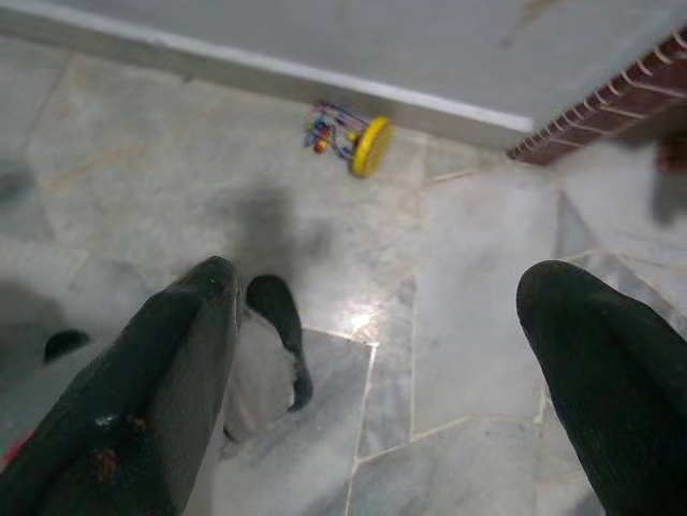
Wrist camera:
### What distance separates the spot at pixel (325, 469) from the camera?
About 62.3 cm from the camera.

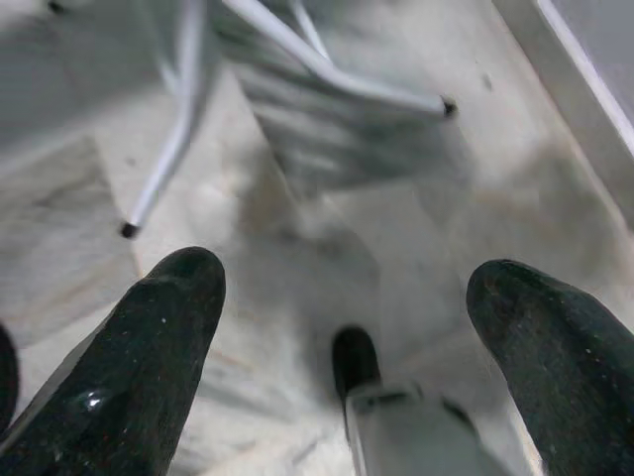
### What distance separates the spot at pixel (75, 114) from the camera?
About 81.7 cm from the camera.

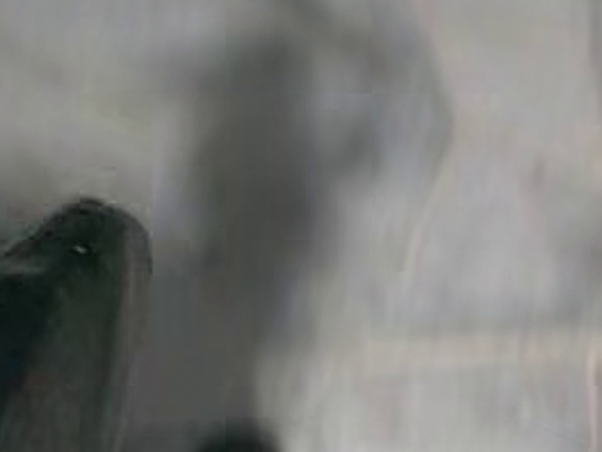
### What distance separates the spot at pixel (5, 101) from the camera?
About 67.3 cm from the camera.

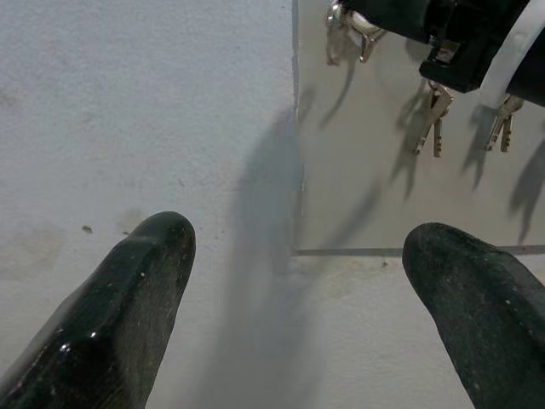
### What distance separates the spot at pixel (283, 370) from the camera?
About 36.7 cm from the camera.

